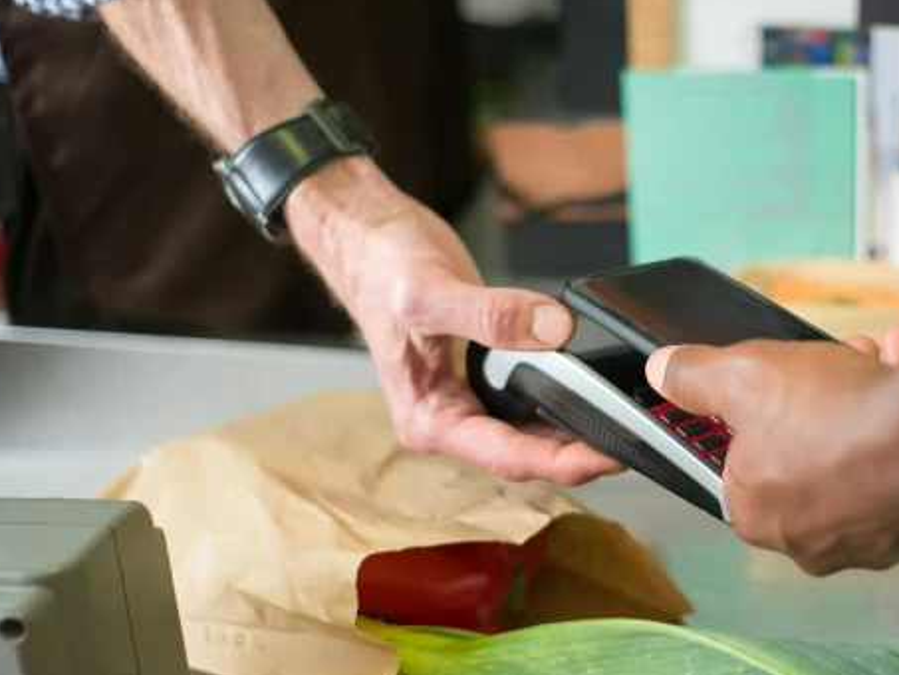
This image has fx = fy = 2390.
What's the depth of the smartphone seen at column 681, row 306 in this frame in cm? ~104 cm
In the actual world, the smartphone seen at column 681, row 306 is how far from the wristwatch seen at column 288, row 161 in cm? ~26 cm
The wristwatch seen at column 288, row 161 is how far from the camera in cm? ~119 cm
